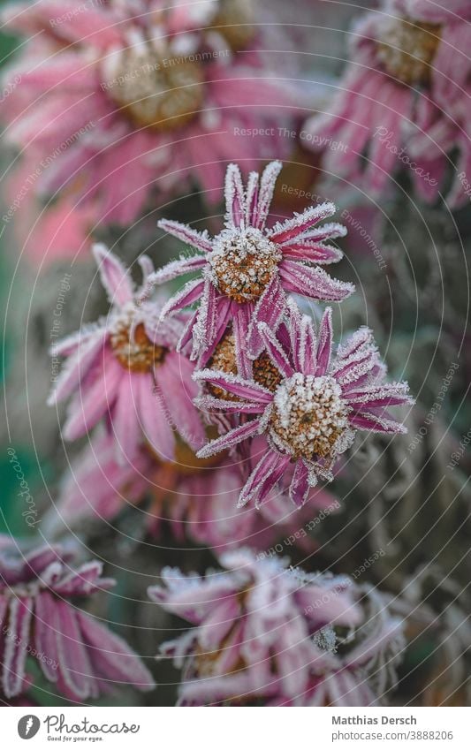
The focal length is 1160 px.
Estimate the real-world distance between the drooping petal located at (72, 654) and the flower disc floret located at (156, 89). Use centimetres.

11.3

Estimate the flower disc floret located at (156, 89)'s real width, not how big it looks in the image. Use centimetres.

1.8

What would the pink flower located at (179, 501) measure tip to tip? Use centimetres.

5.4

Edge to edge, how wide is the drooping petal located at (72, 654)? Use centimetres.

0.6

